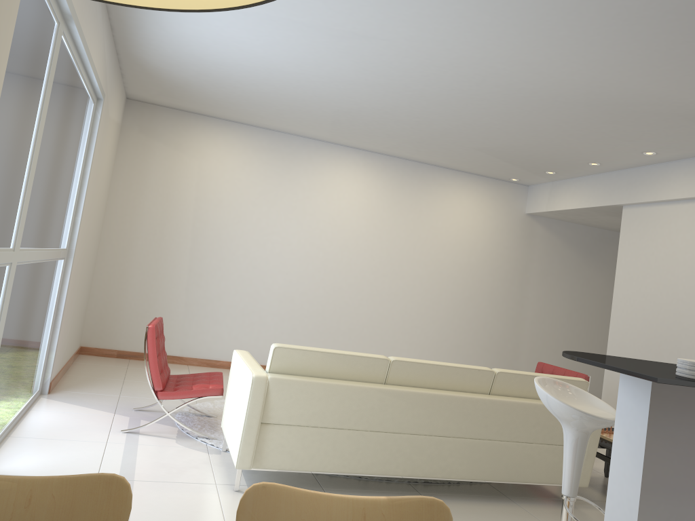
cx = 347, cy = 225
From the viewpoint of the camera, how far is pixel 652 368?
8.31ft

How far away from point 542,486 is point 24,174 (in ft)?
14.1

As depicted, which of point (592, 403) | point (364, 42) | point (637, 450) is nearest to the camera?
point (637, 450)

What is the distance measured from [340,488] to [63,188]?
3.00 m

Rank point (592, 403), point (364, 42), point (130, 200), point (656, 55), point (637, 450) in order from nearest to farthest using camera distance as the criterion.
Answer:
point (637, 450) → point (592, 403) → point (656, 55) → point (364, 42) → point (130, 200)

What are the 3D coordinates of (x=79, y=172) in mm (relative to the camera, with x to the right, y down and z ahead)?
(-2341, -458, 5254)

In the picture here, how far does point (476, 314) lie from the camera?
29.0ft

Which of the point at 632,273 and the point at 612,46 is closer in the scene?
the point at 612,46

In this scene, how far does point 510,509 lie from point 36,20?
4.14m

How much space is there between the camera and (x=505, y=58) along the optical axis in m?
4.52

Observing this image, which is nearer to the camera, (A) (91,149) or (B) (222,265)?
(A) (91,149)

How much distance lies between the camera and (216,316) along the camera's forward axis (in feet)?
25.4

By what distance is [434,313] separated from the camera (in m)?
8.65

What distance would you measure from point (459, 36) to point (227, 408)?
3.13 meters

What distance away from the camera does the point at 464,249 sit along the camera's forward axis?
348 inches

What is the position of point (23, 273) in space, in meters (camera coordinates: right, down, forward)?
(-2.01, 0.30, 3.73)

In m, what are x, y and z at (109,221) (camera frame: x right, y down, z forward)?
(-2.93, -0.04, 7.39)

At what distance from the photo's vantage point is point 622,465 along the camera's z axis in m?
2.72

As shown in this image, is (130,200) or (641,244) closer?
(641,244)

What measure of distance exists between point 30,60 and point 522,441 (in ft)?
12.6

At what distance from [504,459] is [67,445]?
298 centimetres

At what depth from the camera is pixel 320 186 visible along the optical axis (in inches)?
323

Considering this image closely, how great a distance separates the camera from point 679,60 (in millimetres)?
4106
